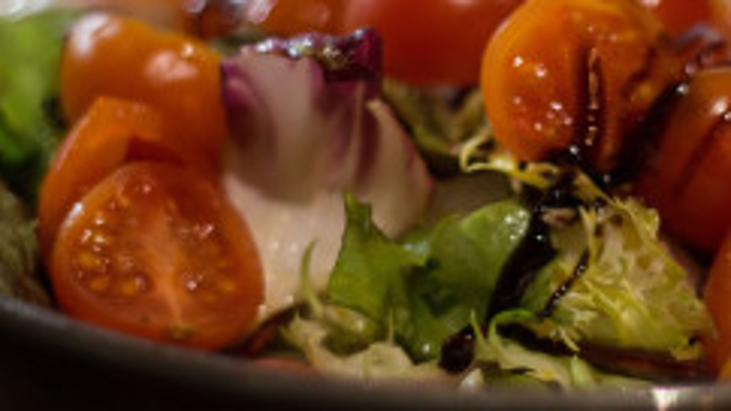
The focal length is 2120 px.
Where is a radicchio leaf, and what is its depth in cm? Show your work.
Position in the image: (315, 149)
Opposite edges: (309, 34), (321, 276)
Span in the image = √((321 - 309)² + (276 - 34)²) = 242 px
Actual span ≈ 3.7 cm
Depth = focal length × actual span / span in the image = 2120 × 3.7 / 242 = 32.4 cm
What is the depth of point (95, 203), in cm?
31.5
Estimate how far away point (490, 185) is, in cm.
32.9
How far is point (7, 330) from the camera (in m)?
0.270
